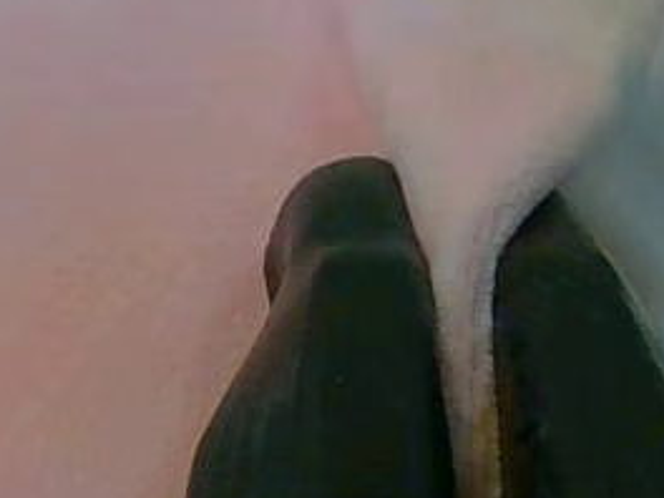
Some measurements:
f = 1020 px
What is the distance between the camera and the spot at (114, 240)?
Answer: 4.5 in.
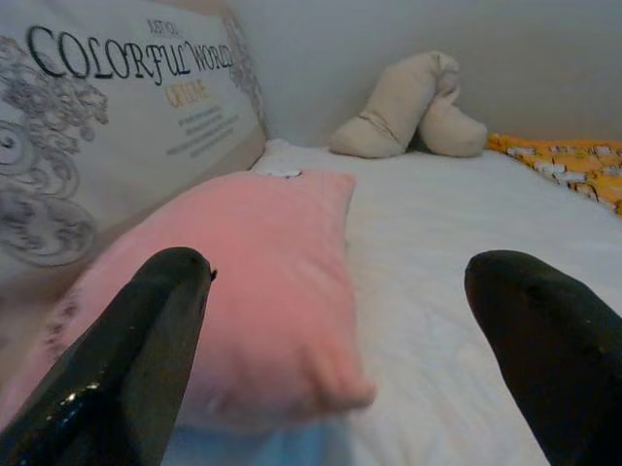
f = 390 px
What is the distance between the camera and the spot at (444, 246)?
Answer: 25.0 in.
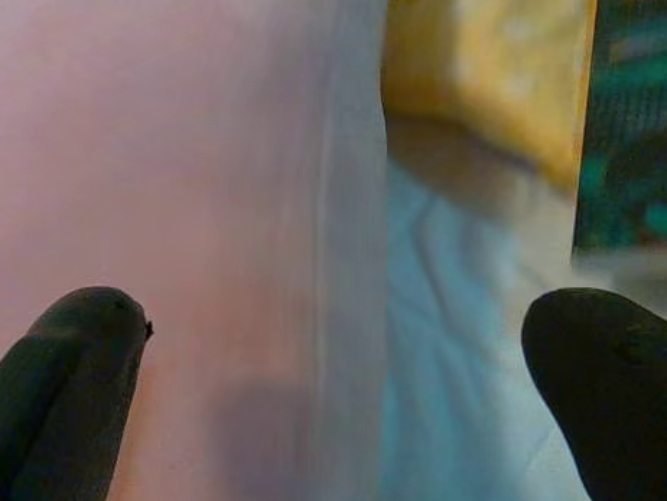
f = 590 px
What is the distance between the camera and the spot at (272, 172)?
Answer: 6.7 in.
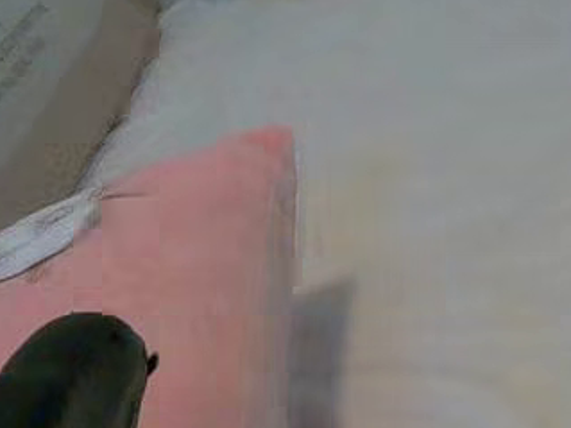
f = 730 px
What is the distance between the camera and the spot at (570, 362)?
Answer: 12.7 in.
